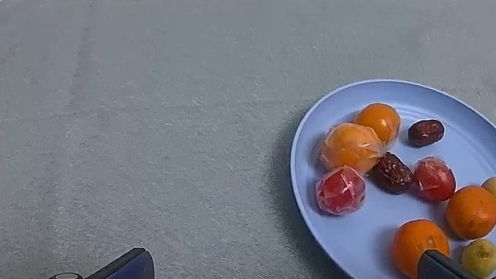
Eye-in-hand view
(1) Between the small yellow fruit at (480, 257) and the mottled red fruit at (341, 193), which has the smaller pixel column number, counting from the image's left edge: the mottled red fruit at (341, 193) or the small yellow fruit at (480, 257)?
Solution: The mottled red fruit.
(2) From this camera angle, which side of the small yellow fruit at (480, 257) should you search to find the mottled red fruit at (341, 193): right or left?
Solution: Left.
